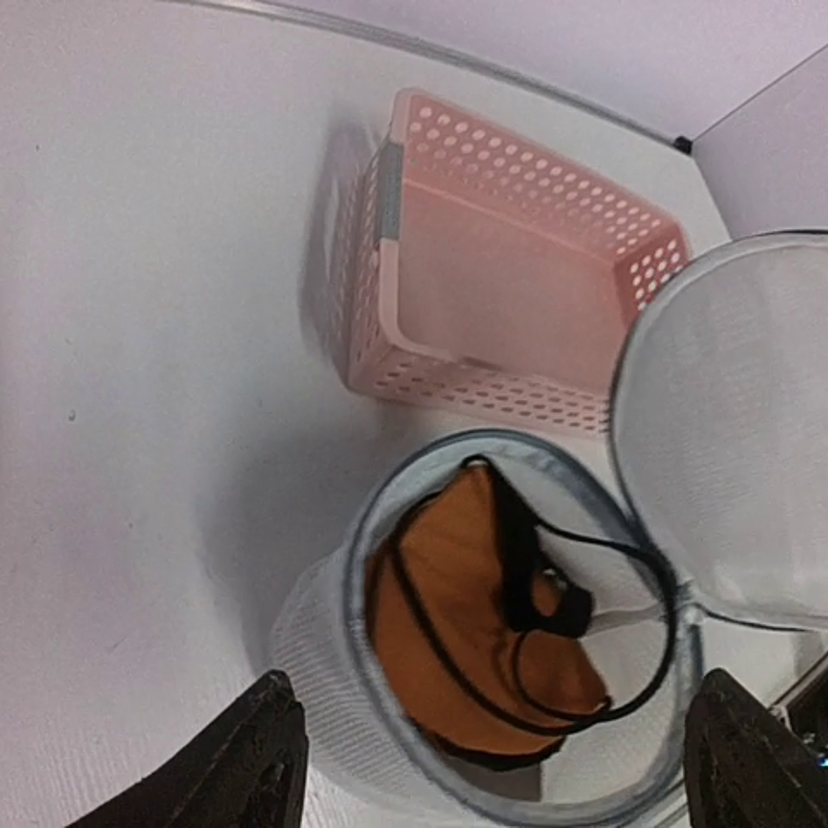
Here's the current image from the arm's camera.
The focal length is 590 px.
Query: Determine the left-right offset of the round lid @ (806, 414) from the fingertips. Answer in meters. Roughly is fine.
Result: right by 0.11 m
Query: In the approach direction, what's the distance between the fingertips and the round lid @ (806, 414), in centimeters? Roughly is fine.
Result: 11 cm
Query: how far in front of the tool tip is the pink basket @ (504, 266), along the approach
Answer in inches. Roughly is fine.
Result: 16 in
